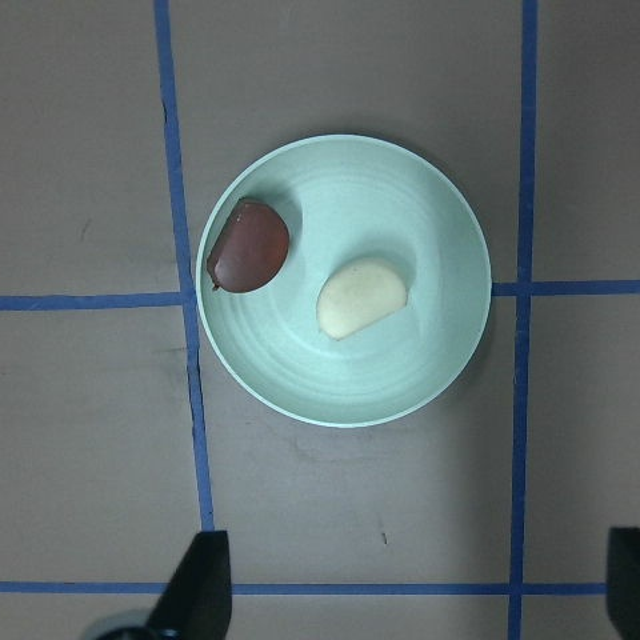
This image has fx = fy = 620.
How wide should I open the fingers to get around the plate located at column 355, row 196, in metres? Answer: 0.197m
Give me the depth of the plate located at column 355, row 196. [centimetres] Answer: 42.4cm
